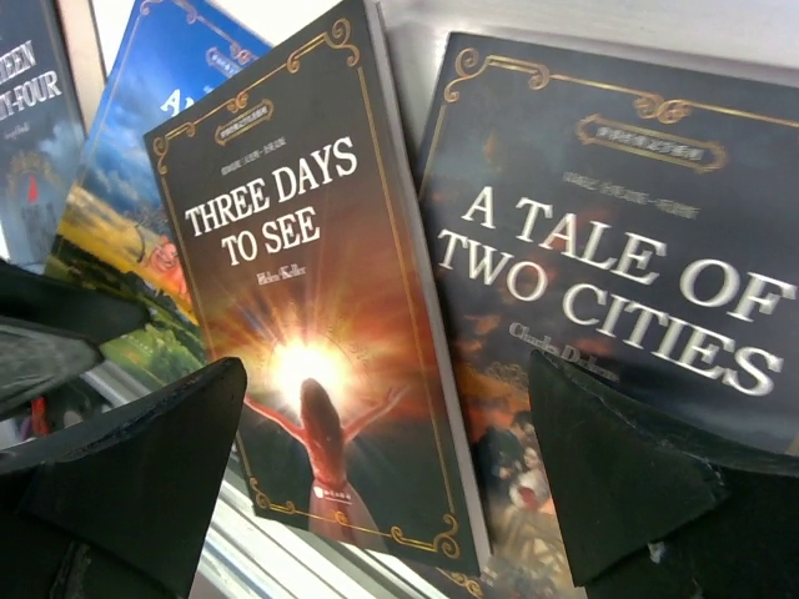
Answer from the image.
**Question:** Is the cover at column 40, row 115 rightward of where the gripper currently is? Answer yes or no.
**Answer:** no

**Question:** Is the book at column 284, row 174 within 1.1 in of the gripper's line of approach? Answer yes or no.
**Answer:** no

**Question:** Along the approach direction, how far is the book at column 284, row 174 past the fingertips? Roughly is fine.
**Answer:** around 3 in

